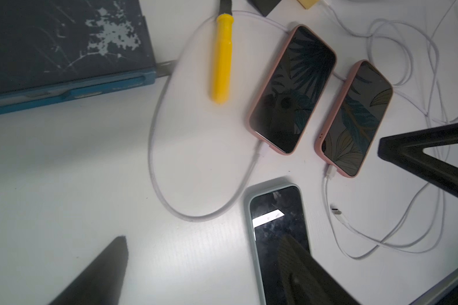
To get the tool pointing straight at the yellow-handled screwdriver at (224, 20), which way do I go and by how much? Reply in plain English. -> Go 2.6 cm to the right and 9.4 cm up.
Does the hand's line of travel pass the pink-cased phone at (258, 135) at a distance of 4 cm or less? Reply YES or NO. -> NO
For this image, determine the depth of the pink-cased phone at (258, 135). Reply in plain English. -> Around 22.9 cm.
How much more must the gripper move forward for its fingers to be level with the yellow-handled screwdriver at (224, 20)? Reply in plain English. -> 18.5 cm from the fingertips.
